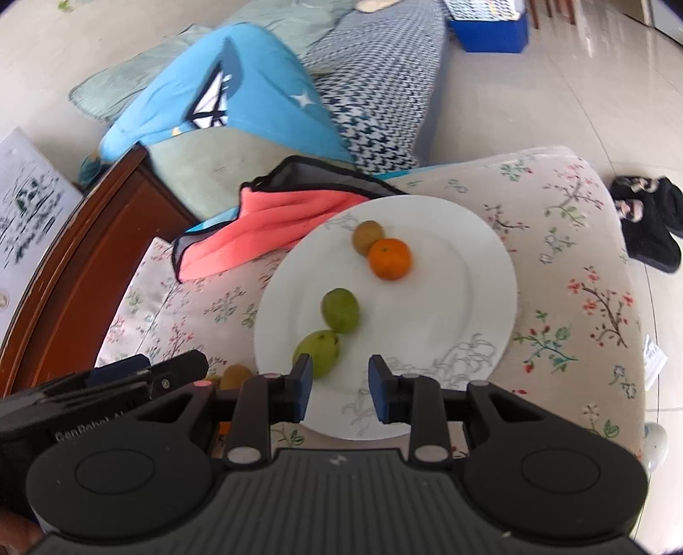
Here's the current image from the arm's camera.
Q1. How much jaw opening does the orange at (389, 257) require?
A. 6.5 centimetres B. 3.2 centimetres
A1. B.

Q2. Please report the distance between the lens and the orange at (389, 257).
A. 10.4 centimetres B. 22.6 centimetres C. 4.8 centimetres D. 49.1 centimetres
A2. B.

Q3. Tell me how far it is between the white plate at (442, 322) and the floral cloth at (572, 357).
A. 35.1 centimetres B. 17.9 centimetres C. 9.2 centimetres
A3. C.

